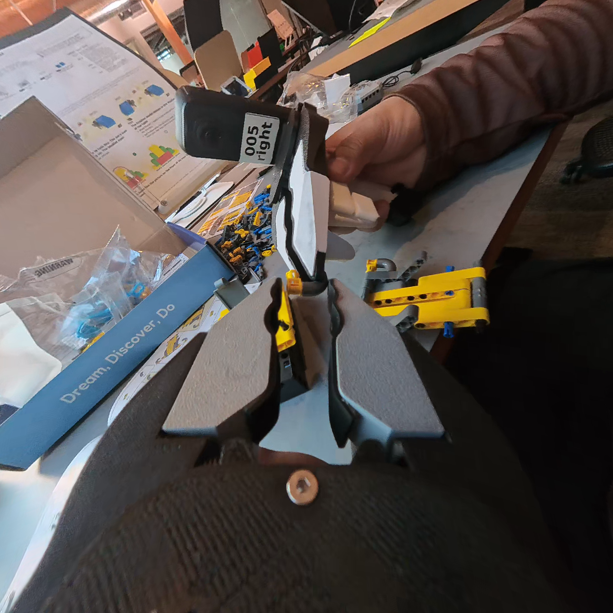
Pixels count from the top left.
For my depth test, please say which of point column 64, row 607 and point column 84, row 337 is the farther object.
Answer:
point column 84, row 337
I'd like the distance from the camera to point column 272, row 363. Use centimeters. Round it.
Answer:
8
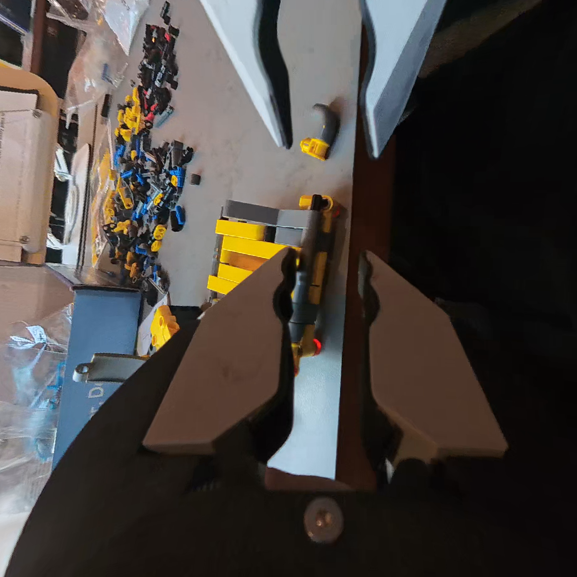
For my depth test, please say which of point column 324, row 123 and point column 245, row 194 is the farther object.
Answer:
point column 245, row 194
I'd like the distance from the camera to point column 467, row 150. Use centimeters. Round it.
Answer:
18
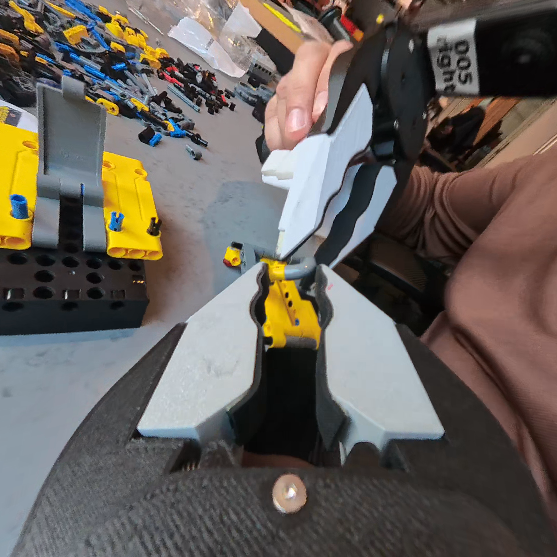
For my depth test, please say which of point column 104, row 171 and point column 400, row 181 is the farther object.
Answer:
point column 400, row 181
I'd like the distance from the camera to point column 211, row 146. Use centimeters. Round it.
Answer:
31
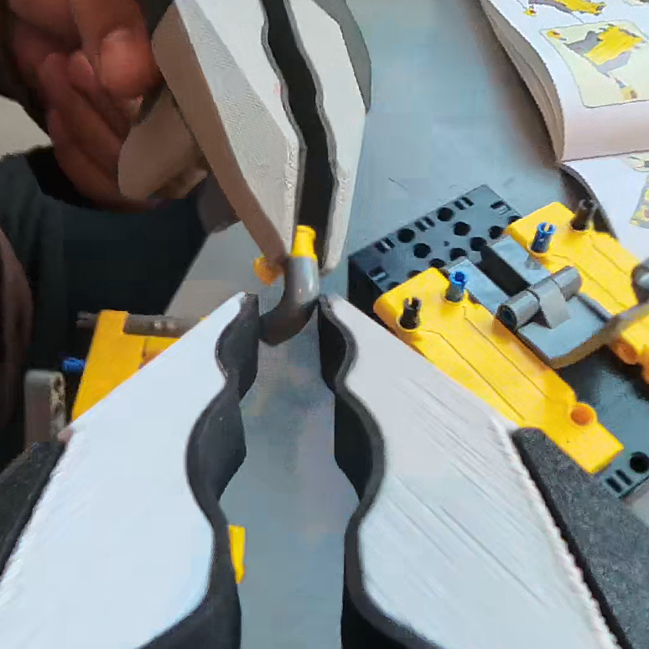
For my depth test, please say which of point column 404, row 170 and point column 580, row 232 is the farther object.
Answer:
point column 404, row 170
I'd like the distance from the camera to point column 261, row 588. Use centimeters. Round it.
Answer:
18
